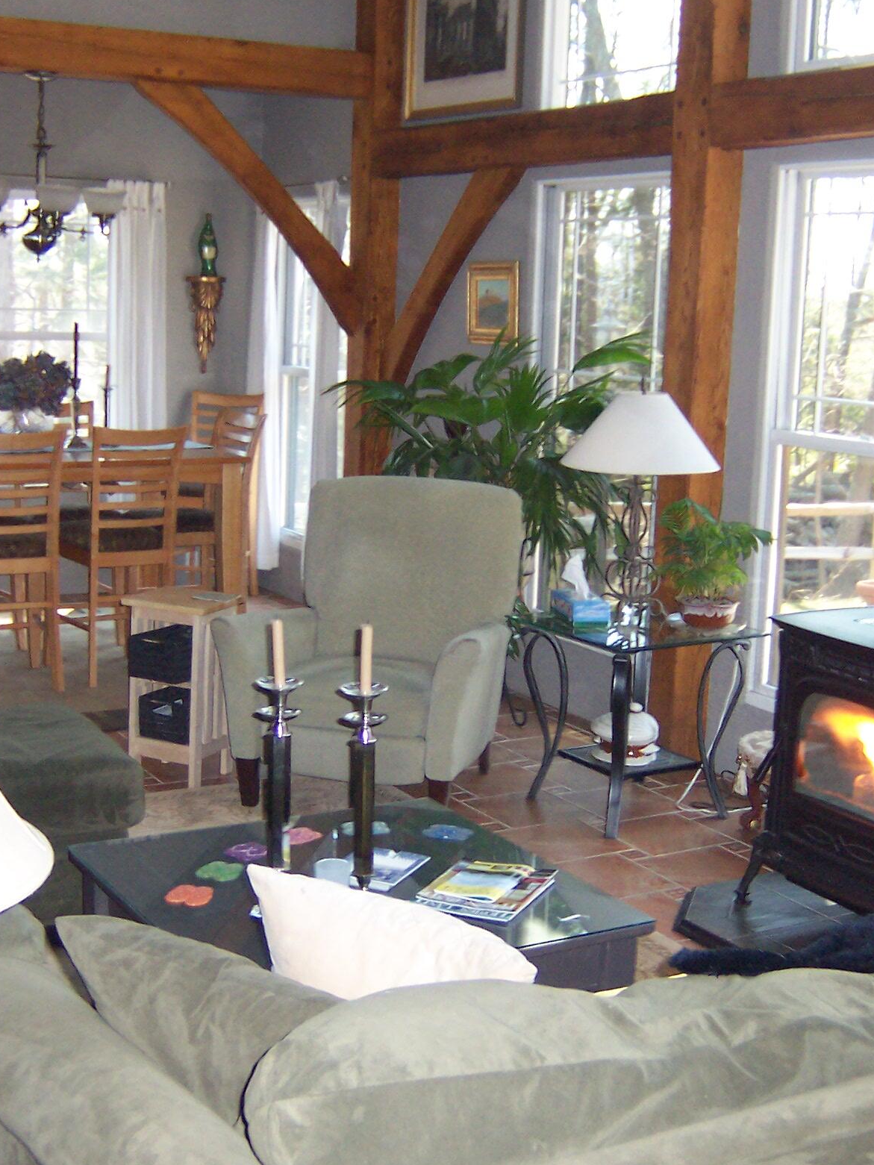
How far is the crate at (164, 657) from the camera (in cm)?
541.2
